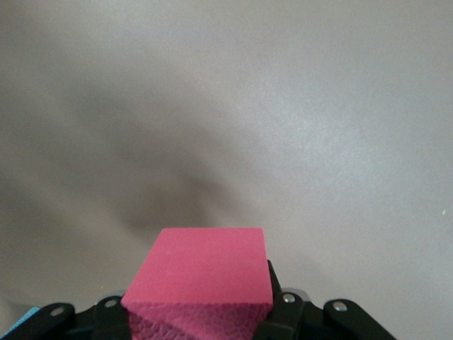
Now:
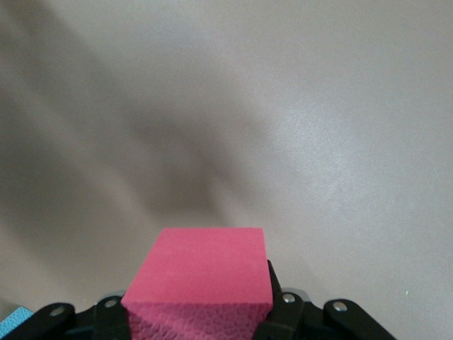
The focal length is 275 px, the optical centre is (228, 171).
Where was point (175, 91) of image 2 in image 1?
[164, 37]
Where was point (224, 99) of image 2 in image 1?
[218, 36]
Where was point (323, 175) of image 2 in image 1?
[336, 99]
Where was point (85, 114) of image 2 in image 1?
[71, 79]
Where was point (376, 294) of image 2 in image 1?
[412, 220]
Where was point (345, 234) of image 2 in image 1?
[368, 160]
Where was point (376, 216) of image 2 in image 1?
[399, 134]
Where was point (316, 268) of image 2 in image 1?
[345, 203]
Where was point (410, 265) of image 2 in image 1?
[443, 181]
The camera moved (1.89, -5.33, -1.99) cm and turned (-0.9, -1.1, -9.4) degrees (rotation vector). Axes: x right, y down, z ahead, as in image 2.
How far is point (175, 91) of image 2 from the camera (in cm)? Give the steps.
In image 1: (164, 37)
Lens distortion: small
With the camera's turn undone = (164, 37) rotated by (0.9, 1.1, 9.4) degrees = (192, 24)
Parallax in y = 24 - 91 = -67 px
Pixels from centre = 24 - 171 = -147 px
Depth = (focal length * move down - pixels from centre * move ahead) / parallax = (275 * (-5.33) - (-147) * (-1.99)) / (-67) = (-1465.75 - 292.53) / (-67) = -1758.28 / (-67) = 26.2 cm
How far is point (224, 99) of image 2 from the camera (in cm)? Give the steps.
In image 1: (218, 36)
Lens distortion: small
With the camera's turn undone = (218, 36) rotated by (0.9, 1.1, 9.4) degrees = (246, 31)
Parallax in y = 31 - 99 = -68 px
Pixels from centre = 31 - 171 = -140 px
Depth = (focal length * move down - pixels from centre * move ahead) / parallax = (275 * (-5.33) - (-140) * (-1.99)) / (-68) = (-1465.75 - 278.6) / (-68) = -1744.35 / (-68) = 25.7 cm
